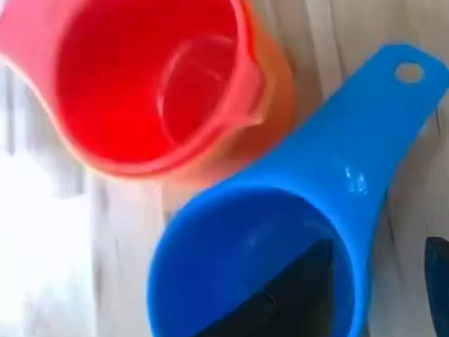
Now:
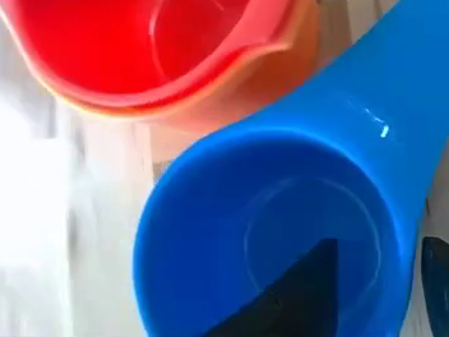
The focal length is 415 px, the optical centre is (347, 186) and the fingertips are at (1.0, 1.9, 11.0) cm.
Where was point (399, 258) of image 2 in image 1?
[354, 282]
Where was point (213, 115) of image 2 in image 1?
[208, 174]
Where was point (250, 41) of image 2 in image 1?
[233, 116]
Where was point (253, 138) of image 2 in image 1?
[239, 191]
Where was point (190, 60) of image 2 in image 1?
[191, 130]
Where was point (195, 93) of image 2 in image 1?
[192, 159]
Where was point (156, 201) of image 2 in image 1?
[164, 244]
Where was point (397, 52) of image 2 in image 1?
[349, 118]
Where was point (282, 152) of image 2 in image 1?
[263, 201]
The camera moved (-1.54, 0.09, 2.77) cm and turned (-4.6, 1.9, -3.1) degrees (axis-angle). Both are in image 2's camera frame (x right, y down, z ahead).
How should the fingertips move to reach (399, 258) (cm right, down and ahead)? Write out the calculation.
Same point in image 1: (354, 282)
Lens distortion: small
Corrected for the turn = (354, 282) rotated by (4.6, -1.9, 3.1) degrees = (336, 247)
Parallax in x = 336 − 399 = -63 px
Pixels from centre = 336 − 347 = -11 px
Depth = (focal length × move right − pixels from centre × move ahead) ÷ parallax = (415 × (-1.54) − (-11) × 2.77) ÷ (-63) = (-639.1 − (-30.47)) ÷ (-63) = -608.63 ÷ (-63) = 9.7 cm
Right of the camera = (x − centre x) × depth ÷ focal length = (399 − 347) × 9.7 ÷ 415 = 1.2 cm
Down from the camera = (y − centre y) × depth ÷ focal length = (258 − 186) × 9.7 ÷ 415 = 1.7 cm
From the fingertips = (right, down, depth) − fingertips = (1.2, 1.7, 9.7) − (1.0, 1.9, 11.0) = (0.2, -0.2, -1.3) cm
Between the fingers? yes
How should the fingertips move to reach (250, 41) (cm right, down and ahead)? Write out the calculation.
Same point in image 1: (233, 116)
Lens distortion: small
Corrected for the turn = (233, 116) rotated by (4.6, -1.9, 3.1) degrees = (221, 74)
Parallax in y = 74 − 41 = 33 px
Pixels from centre = 74 − 186 = -112 px
Depth = (focal length × move down − pixels from centre × move ahead) ÷ parallax = (415 × 0.09 − (-112) × 2.77) ÷ 33 = (37.35 − (-310.24)) ÷ 33 = 347.59 ÷ 33 = 10.5 cm
Right of the camera = (x − centre x) × depth ÷ focal length = (250 − 347) × 10.5 ÷ 415 = -2.5 cm
Down from the camera = (y − centre y) × depth ÷ focal length = (41 − 186) × 10.5 ÷ 415 = -3.7 cm
From the fingertips = (right, down, depth) − fingertips = (-2.5, -3.7, 10.5) − (1.0, 1.9, 11.0) = (-3.5, -5.6, -0.5) cm
Between the fingers? no
